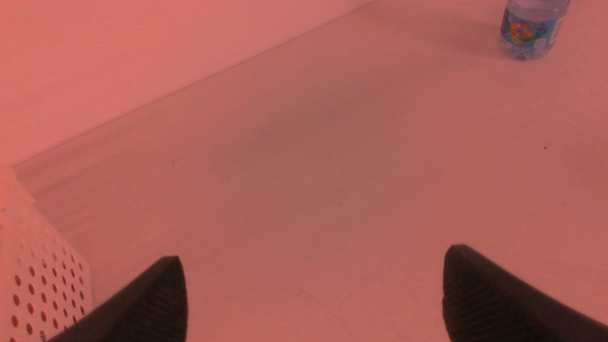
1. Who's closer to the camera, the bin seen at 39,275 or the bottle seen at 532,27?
bin
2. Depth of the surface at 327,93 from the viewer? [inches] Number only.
22.0
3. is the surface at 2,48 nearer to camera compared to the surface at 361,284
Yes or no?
No
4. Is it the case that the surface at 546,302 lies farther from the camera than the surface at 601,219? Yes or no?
No
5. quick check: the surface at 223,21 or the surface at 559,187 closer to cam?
surface at 559,187
